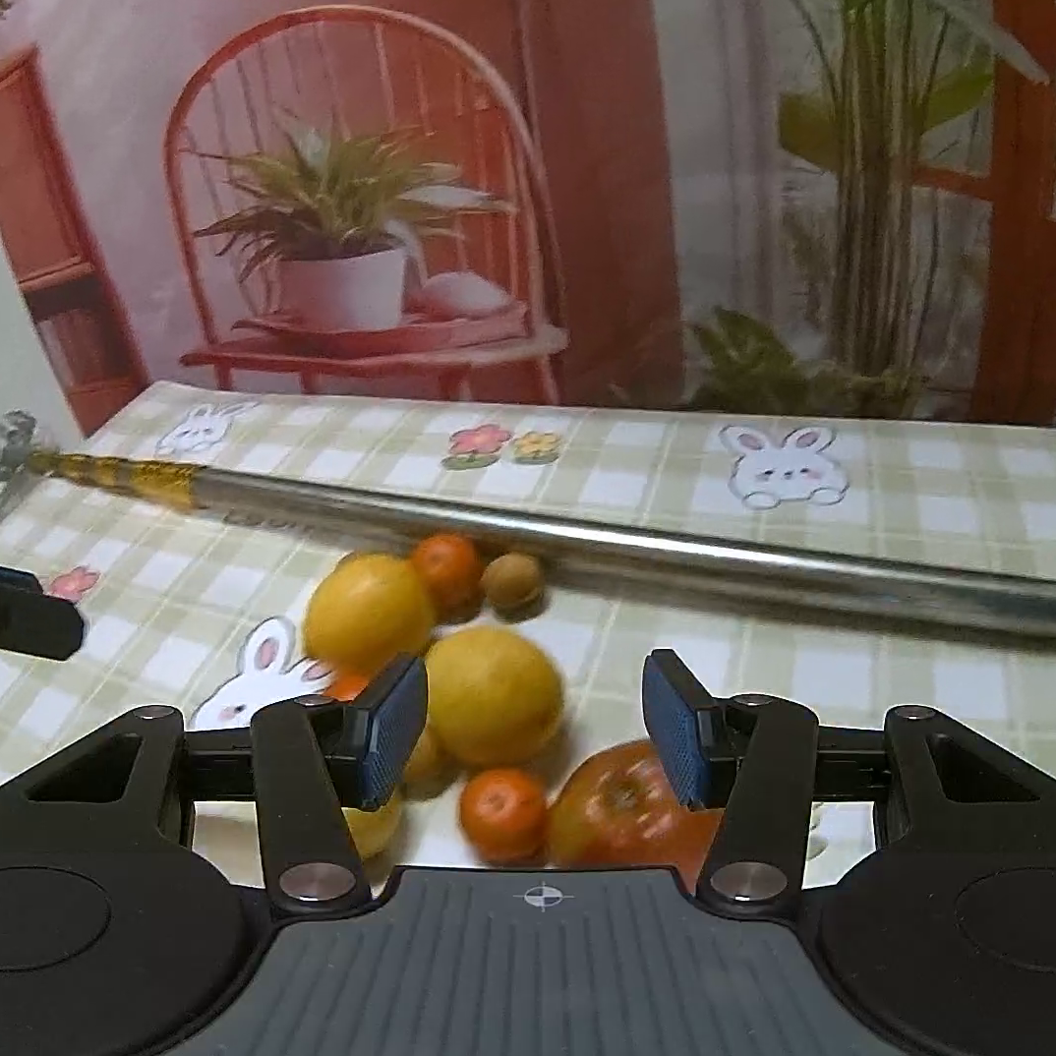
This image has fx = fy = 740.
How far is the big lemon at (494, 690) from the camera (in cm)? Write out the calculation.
True size ≈ 5.6 cm
Opposite edges: (493, 625), (497, 765)
Size in the image = √((497 - 493)² + (765 - 625)²) = 140 px
Distance = focal length × true size / size in the image = 740 × 5.6 / 140 = 29.6 cm
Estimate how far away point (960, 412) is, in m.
0.62
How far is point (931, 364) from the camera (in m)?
0.60
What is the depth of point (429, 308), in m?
0.72
